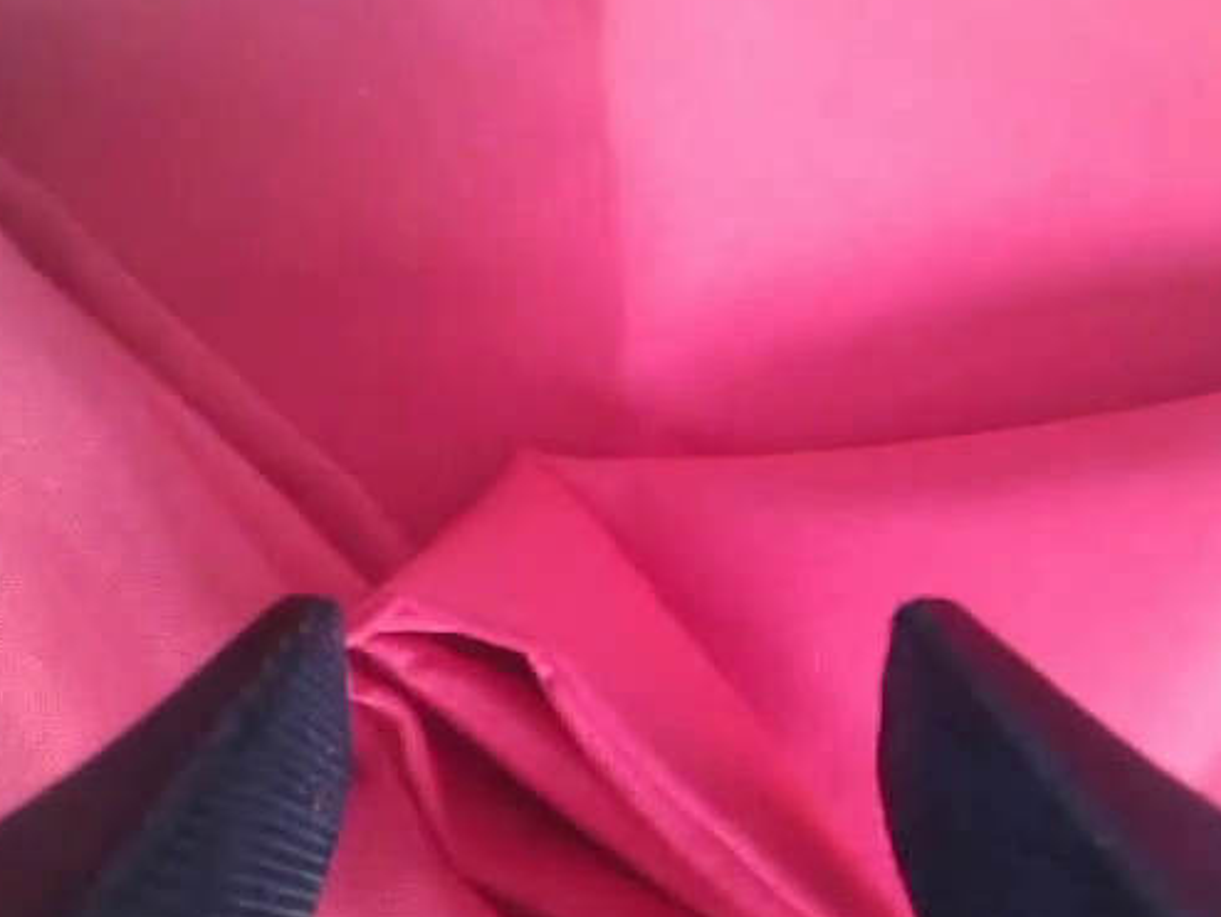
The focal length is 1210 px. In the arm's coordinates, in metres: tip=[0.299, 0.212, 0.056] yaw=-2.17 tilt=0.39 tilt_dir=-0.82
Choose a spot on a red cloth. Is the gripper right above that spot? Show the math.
Red cloth: pixel (898, 184)
Where the gripper would land: (573, 577)
Gap right in the image ≈ 0.051 m
Gap up in the image ≈ 0.064 m
Image right, in the arm's axes = (cos(yaw), sin(yaw)) = (cos(-2.17), sin(-2.17)) = (-0.564, -0.826)
Image up, in the arm's axes = (-sin(yaw), cos(yaw)) = (0.826, -0.564)
Move = gap right · image right + gap up · image up = 0.051 · (-0.564, -0.826) + 0.064 · (0.826, -0.564) = (0.024, -0.078) m
Target = tip + move = (0.299, 0.212) + (0.024, -0.078) = (0.323, 0.134) m
Length of the move = √(0.024² + (-0.078)²) = 0.082 m
Lined up (within 0.02 m)? 0.082 ≥ 0.02, so no
